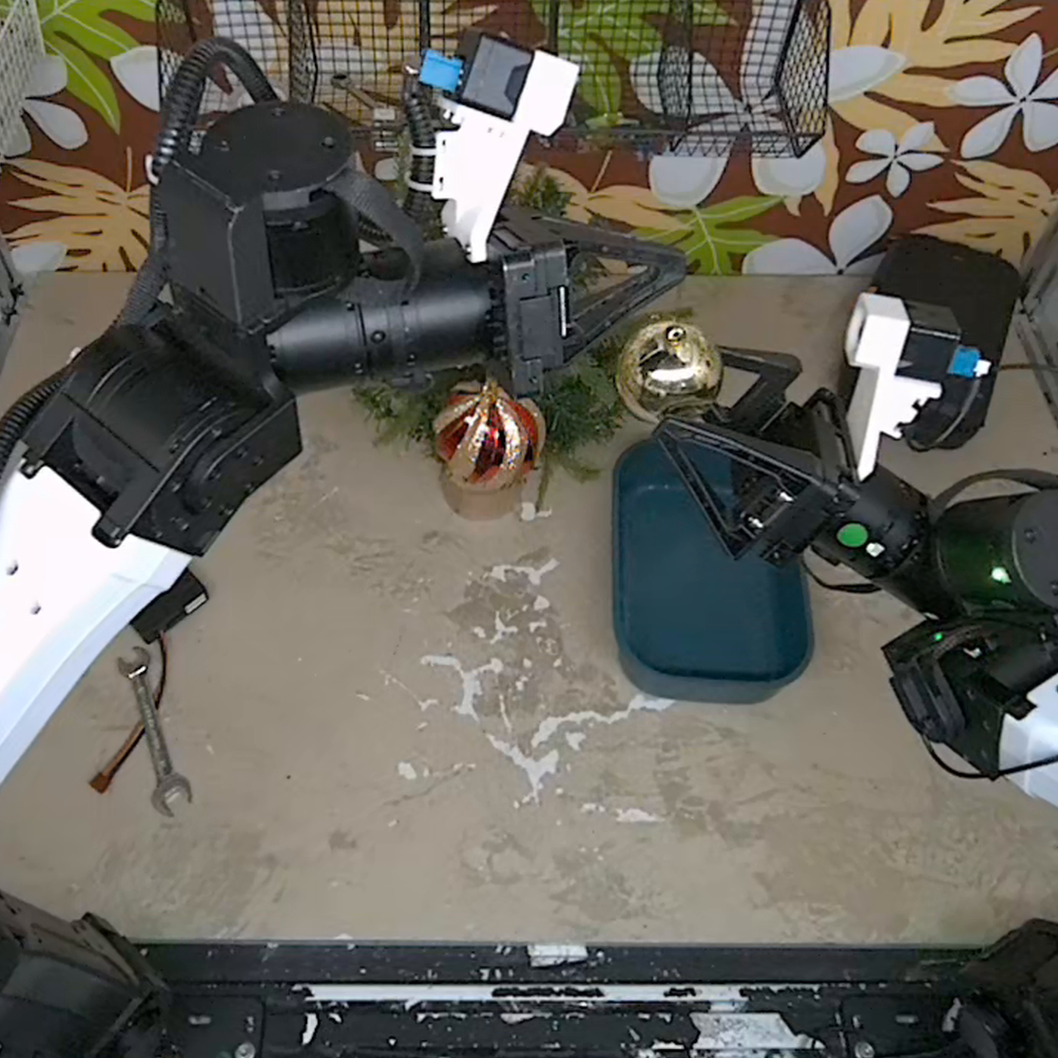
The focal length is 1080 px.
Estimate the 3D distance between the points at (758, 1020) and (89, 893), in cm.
50.6
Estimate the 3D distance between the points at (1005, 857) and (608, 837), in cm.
31.0
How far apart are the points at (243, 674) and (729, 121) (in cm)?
72.1
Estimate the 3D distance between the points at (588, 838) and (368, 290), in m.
0.581
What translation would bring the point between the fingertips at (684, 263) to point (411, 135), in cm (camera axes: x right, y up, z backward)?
-12.4, 4.8, 5.1
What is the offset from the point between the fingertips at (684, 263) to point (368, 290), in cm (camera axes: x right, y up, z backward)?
-14.2, -1.7, 5.1
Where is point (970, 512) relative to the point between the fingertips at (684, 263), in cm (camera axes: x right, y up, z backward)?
15.3, -12.0, -4.4
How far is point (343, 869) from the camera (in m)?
0.844
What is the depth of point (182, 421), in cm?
40.5
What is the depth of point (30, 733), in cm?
42.1
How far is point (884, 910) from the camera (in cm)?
82.5
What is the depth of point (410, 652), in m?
0.955
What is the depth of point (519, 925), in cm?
81.7
